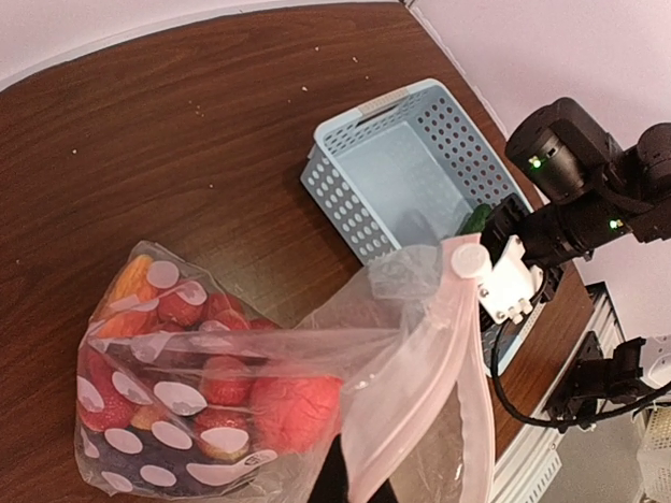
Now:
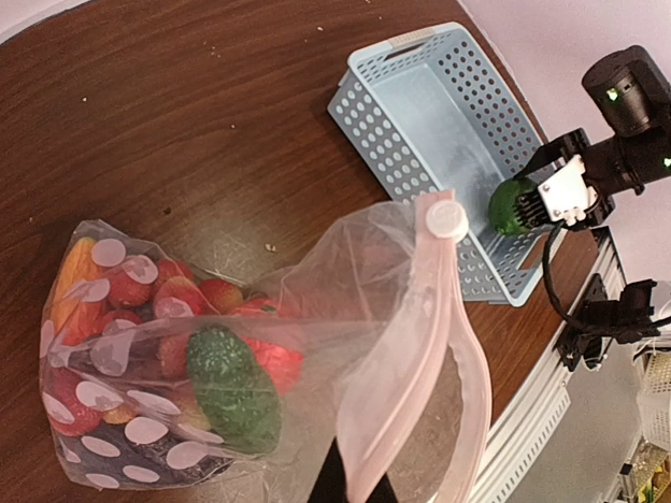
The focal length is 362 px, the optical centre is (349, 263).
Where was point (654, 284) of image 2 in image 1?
[643, 342]
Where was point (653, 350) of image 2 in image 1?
[653, 406]
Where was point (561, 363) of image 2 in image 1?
[551, 426]
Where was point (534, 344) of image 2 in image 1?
[521, 407]
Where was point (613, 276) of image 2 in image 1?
[610, 333]
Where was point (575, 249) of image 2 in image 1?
[566, 310]
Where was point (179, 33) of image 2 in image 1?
[167, 92]
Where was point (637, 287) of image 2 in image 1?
[627, 347]
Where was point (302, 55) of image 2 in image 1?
[285, 116]
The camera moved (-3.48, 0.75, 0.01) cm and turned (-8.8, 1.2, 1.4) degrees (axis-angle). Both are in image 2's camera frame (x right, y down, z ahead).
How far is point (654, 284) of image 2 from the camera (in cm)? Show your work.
In image 1: (643, 342)
Lens distortion: too large to triangulate
Estimated depth ≈ 40.6 cm
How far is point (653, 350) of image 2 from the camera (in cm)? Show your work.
In image 1: (653, 406)
Lens distortion: too large to triangulate
Estimated depth ≈ 62.1 cm
